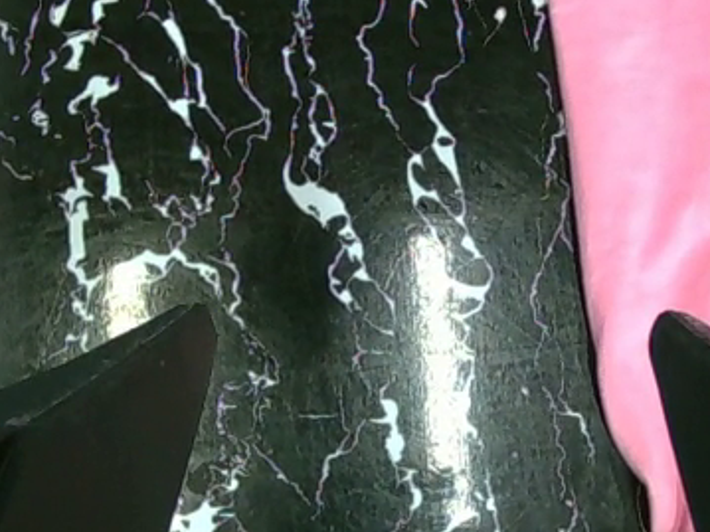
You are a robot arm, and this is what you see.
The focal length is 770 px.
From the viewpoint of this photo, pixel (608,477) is 36.1 cm away.
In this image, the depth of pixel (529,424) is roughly 35.6 cm.
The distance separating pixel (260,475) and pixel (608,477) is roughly 16.2 cm.
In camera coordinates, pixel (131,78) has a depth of 33.4 cm.
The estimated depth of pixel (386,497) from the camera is 35.0 cm.
